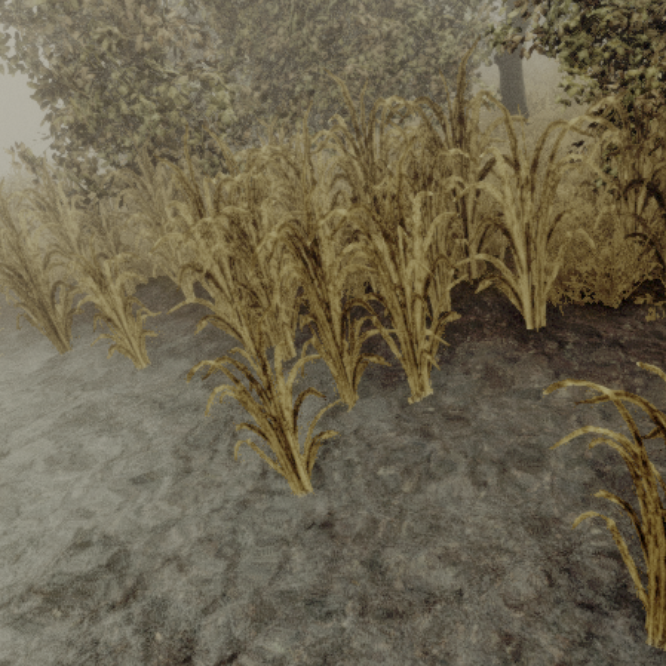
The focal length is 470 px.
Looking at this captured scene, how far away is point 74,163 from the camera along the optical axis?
6066 mm

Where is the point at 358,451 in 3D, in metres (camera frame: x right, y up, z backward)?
(0.15, -0.75, -3.08)

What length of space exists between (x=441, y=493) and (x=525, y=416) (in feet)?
2.56

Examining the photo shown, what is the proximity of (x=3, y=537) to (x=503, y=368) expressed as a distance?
3594mm

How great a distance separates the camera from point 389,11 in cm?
795

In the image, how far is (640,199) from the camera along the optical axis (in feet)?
12.1

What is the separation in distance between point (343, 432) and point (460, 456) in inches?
30.7

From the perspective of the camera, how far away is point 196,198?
367 centimetres

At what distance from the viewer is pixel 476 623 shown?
211 cm

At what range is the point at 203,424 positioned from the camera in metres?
3.68

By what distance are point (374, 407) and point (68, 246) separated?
4875 mm

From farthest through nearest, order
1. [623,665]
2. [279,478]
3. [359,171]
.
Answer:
1. [359,171]
2. [279,478]
3. [623,665]

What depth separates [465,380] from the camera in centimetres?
347

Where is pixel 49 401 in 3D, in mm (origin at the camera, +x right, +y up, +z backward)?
(-2800, -665, -4531)

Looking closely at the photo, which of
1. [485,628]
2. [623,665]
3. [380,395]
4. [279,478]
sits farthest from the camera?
[380,395]

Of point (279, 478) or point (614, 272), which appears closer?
point (279, 478)

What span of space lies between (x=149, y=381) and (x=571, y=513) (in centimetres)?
354

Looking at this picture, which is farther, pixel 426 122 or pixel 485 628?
pixel 426 122

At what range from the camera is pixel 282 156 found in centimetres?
421

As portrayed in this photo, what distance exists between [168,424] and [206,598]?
63.8 inches

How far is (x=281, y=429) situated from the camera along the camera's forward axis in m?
2.61

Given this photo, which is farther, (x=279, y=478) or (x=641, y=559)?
(x=279, y=478)

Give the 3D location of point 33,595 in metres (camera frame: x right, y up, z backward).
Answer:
(-1.70, -1.48, -2.66)
